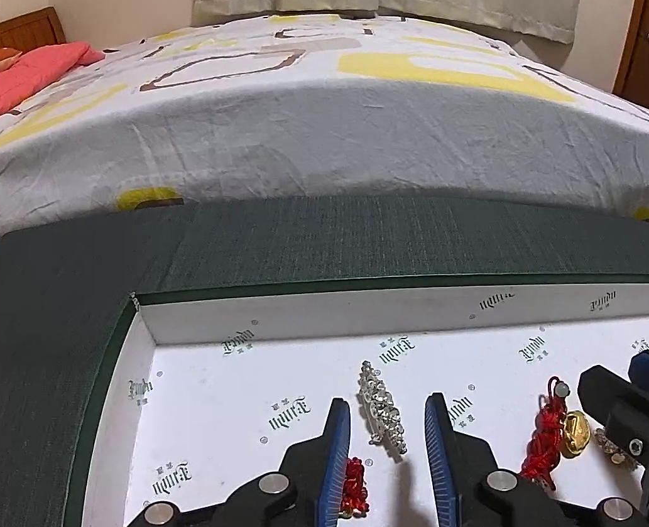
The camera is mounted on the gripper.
Prompt: Which one's nearer, the small red knot charm seen at (354,487) or the surface at (392,402)?
A: the small red knot charm seen at (354,487)
B: the surface at (392,402)
Response: A: the small red knot charm seen at (354,487)

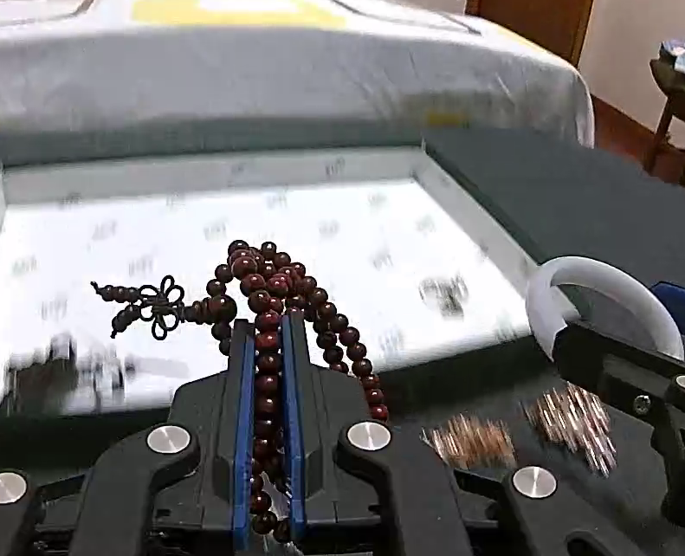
Prompt: Which one's nearer, the surface at (29,126) or the surface at (177,166)?
A: the surface at (29,126)
B: the surface at (177,166)
Response: B: the surface at (177,166)

